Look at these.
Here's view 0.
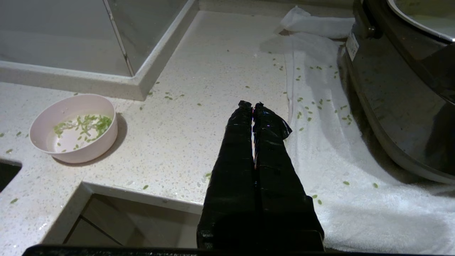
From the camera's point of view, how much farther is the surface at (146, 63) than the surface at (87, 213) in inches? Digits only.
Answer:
3.4
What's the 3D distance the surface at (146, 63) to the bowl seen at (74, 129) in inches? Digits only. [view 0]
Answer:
6.9
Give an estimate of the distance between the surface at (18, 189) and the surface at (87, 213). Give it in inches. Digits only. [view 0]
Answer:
3.8
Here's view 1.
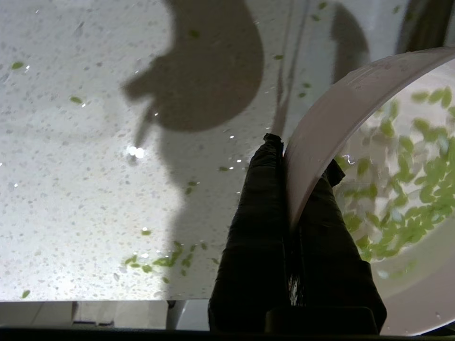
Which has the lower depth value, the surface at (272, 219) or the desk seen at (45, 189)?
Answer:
surface at (272, 219)
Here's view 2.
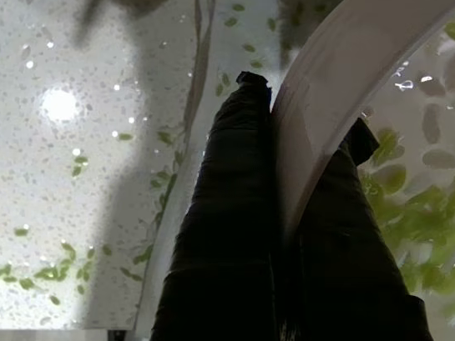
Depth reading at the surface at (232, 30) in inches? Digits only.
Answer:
14.2
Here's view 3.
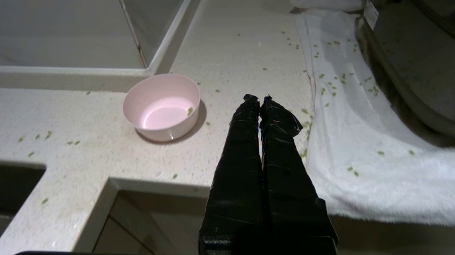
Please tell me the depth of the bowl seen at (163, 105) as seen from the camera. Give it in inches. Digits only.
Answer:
17.7
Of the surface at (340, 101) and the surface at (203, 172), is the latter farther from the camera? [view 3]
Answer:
no
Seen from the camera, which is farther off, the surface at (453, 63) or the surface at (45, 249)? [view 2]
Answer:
surface at (45, 249)
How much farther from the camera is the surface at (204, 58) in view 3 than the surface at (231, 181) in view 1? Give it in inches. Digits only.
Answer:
8.8
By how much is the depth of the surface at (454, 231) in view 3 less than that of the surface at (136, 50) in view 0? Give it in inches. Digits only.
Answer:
3.9
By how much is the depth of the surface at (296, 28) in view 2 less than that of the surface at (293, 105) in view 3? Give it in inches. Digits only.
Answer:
2.5
